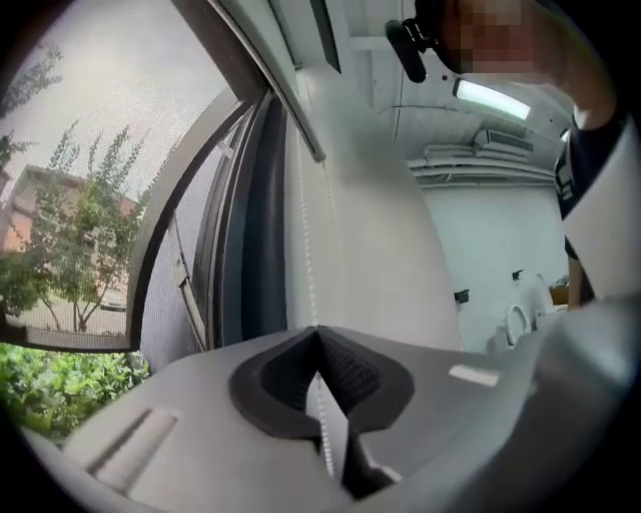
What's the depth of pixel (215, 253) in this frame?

15.9 centimetres

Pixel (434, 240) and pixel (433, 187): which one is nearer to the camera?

Pixel (434, 240)

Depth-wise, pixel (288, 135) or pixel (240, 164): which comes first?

Pixel (240, 164)

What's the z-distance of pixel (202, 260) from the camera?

21.9 centimetres

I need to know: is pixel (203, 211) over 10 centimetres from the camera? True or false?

True

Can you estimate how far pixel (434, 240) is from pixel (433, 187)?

275.5 centimetres

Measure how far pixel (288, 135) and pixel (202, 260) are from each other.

35.5 centimetres

